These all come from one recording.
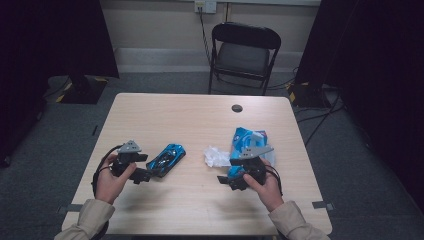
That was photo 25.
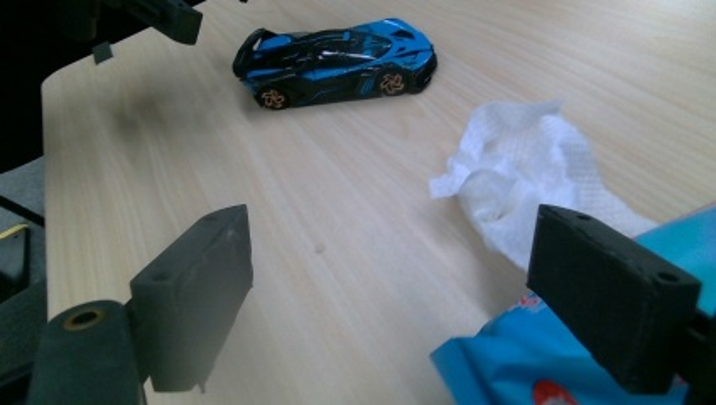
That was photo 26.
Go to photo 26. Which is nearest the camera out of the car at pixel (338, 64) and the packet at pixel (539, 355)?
the packet
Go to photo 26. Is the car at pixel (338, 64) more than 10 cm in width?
no
